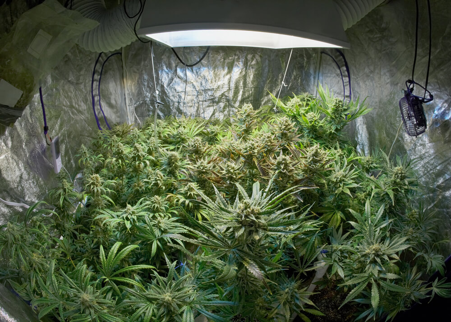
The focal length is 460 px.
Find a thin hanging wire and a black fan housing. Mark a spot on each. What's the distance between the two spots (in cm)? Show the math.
Thin hanging wire: at (156, 102), depth ≈ 151.5 cm
Black fan housing: at (412, 114), depth ≈ 153.0 cm
Gap across the image ≈ 85.1 cm
Depth gap = 153.0 − 151.5 = 1.5 cm
Total distance = √(gap across the image² + depth gap²) = √(85.1² + 1.5²) = 85.1 cm
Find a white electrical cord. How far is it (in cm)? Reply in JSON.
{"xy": [283, 80], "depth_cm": 192.1}
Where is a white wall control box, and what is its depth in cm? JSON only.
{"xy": [56, 154], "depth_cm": 158.4}
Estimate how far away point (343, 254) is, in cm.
140.9
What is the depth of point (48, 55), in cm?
147.4
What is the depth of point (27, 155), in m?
1.54
